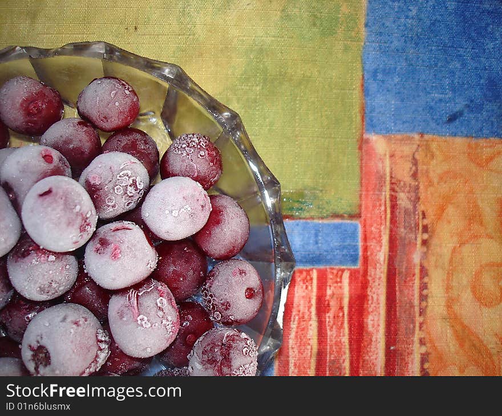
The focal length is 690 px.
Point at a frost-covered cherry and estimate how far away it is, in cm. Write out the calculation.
Position in the image: (64, 342)
Endpoints: (21, 346), (109, 337)
Size in pixels = sqrt((109 - 21)^2 + (346 - 337)^2) = 88 px
True size ≈ 2.1 cm
Depth = focal length * true size / size in pixels = 690 * 2.1 / 88 = 16.5 cm
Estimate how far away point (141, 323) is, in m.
0.167
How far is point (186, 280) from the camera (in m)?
0.181
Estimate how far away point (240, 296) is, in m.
0.178
